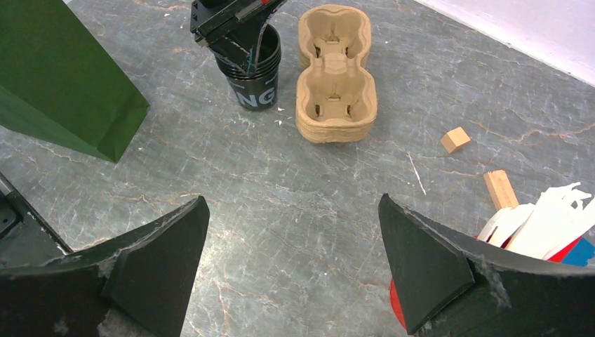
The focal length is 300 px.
Let me know whether the point at 450,241 is farther from the camera than 2 inches. Answer yes or no. -> Yes.
Estimate the distance from the camera to the point at 519,202. I need it in inches. -> The distance between the lens and the point at 519,202 is 16.6 inches.
Identify the one closer to the camera: the point at 159,241 or the point at 443,208. -> Of the point at 159,241 and the point at 443,208, the one in front from the camera's view is the point at 159,241.
which is nearer, the point at 350,134 or the point at 224,41 -> Between the point at 350,134 and the point at 224,41, the one that comes first in depth is the point at 224,41.
